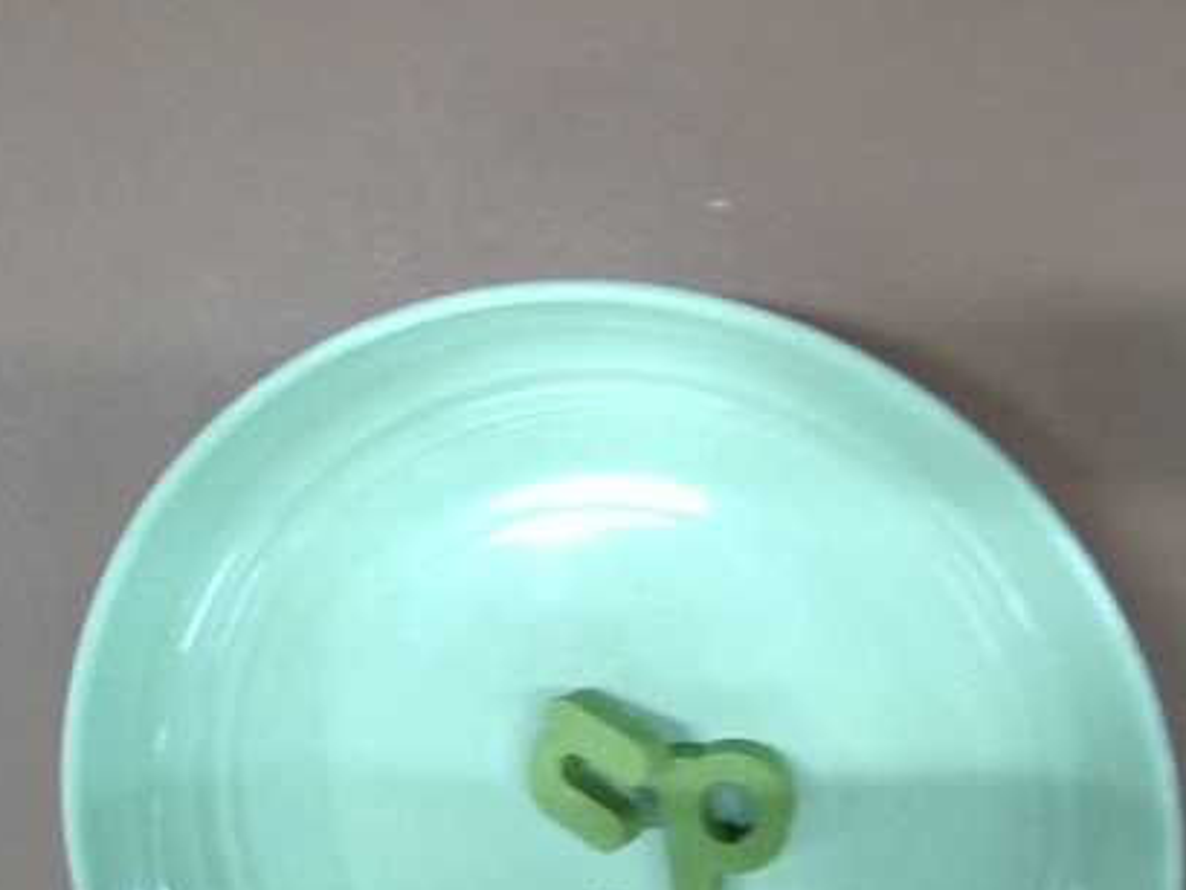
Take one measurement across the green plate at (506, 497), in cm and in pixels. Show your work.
Physical span ≈ 18.8 cm
Edge pixels: (74, 682), (1153, 690)
Span in pixels = √((1153 - 74)² + (690 - 682)²) = 1079 px
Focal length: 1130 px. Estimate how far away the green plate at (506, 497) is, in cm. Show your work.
Depth = focal length · physical span / span in pixels = 1130 · 18.8 / 1079 = 19.7 cm
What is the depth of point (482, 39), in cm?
19.8
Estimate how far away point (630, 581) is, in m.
0.21
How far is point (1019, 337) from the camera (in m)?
0.20
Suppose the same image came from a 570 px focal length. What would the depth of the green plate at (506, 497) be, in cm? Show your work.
Depth = focal length · physical span / span in pixels = 570 · 18.8 / 1079 = 9.9 cm
